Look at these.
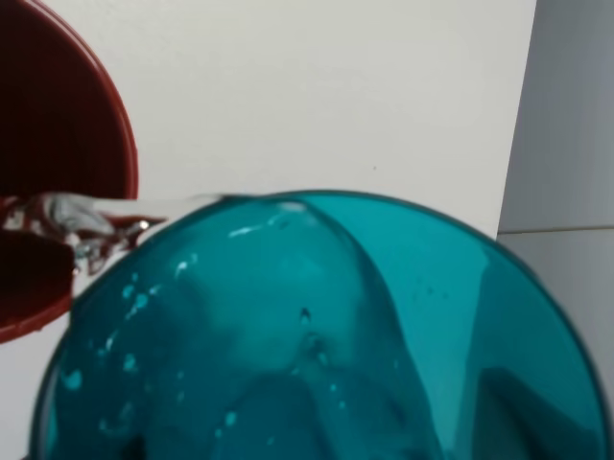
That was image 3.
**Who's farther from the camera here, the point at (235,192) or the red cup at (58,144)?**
point at (235,192)

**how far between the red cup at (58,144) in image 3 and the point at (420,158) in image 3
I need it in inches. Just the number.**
10.3

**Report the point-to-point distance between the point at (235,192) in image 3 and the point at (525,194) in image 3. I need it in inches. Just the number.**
15.9

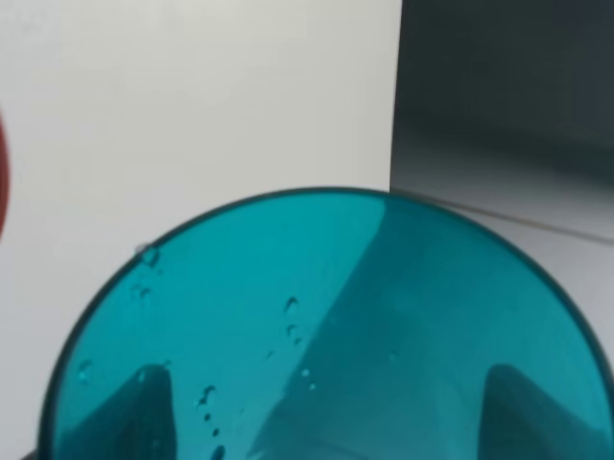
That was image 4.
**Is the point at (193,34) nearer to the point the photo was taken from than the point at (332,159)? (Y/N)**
Y.

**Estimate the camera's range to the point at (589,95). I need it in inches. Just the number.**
29.7

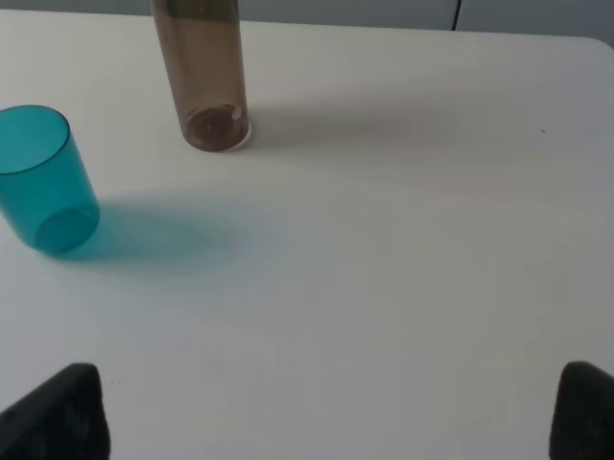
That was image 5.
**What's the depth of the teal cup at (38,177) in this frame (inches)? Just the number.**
14.4

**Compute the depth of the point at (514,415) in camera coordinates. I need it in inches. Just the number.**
14.3

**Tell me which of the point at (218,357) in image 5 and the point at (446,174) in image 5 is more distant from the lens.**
point at (446,174) in image 5

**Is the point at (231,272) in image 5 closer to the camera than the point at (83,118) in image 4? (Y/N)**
N.

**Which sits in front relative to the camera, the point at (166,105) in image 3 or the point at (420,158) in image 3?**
point at (166,105) in image 3

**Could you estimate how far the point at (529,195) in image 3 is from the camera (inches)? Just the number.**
23.0

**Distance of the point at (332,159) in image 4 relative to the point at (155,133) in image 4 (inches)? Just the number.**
8.0

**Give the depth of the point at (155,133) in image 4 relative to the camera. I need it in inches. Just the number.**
11.1

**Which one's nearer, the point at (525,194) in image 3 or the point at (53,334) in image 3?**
point at (53,334) in image 3

